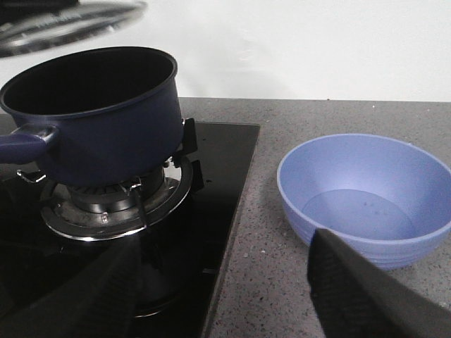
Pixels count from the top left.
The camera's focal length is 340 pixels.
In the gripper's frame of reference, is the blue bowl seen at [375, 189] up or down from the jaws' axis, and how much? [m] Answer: 0.086m down
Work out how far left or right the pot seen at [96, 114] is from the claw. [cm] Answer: 10.6cm to the left
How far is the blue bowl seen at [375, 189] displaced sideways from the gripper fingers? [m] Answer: 0.159m to the right
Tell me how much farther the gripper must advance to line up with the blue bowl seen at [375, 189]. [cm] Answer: approximately 23.3cm
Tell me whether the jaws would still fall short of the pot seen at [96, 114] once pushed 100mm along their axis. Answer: yep
